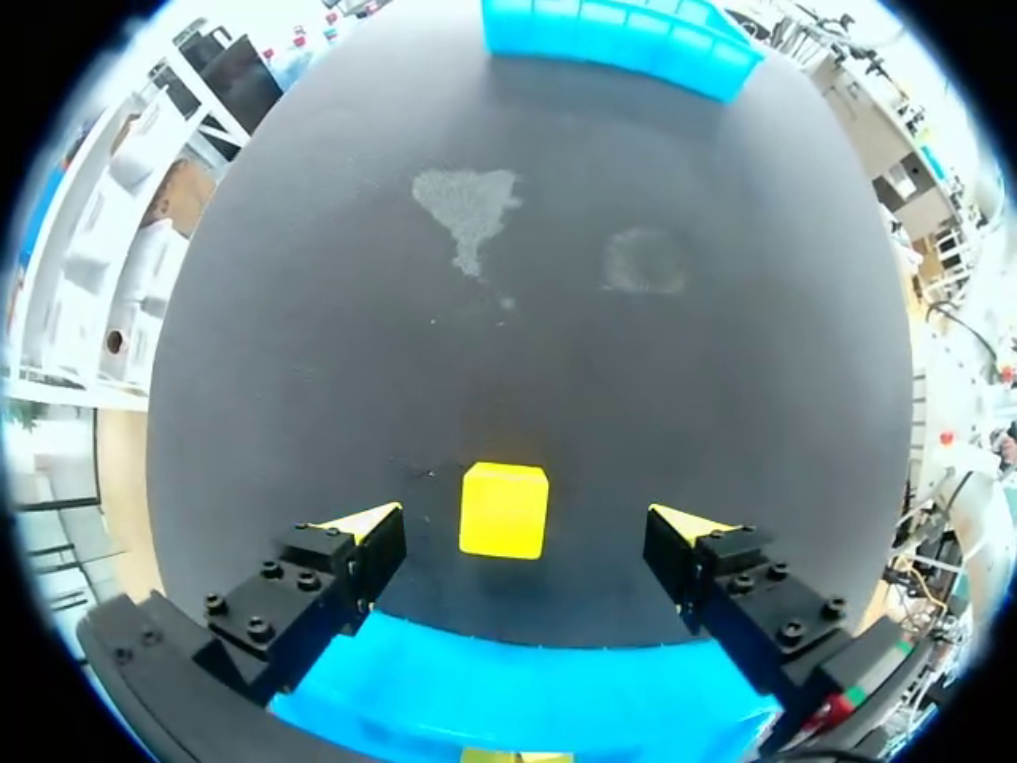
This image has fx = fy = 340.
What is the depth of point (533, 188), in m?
0.157
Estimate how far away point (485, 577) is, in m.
0.137
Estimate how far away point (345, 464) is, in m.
0.141
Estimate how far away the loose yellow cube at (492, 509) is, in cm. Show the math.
True span ≈ 3.1 cm
Endpoints: (460, 507), (547, 515)
Span in pixels = √((547 - 460)² + (515 - 507)²) = 87 px
Distance = focal length × true span / span in pixels = 340 × 3.1 / 87 = 12.1 cm
